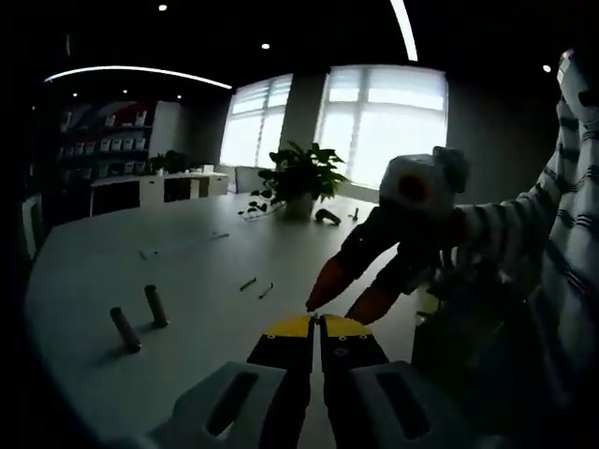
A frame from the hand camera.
Input: What's the range from the camera to the spot at [378, 150]? Give it in meters. Just the number.
Output: 2.3
Input: Which object, the spot at [186, 112] or the spot at [260, 293], has more distance to the camera?
Output: spot at [186, 112]
Input: The spot at [278, 384] and the spot at [463, 121]: which of them is farther from the lens?
Output: spot at [463, 121]
Input: Does the spot at [300, 122] lie beyond 5 m of the camera? (yes/no)
Output: no
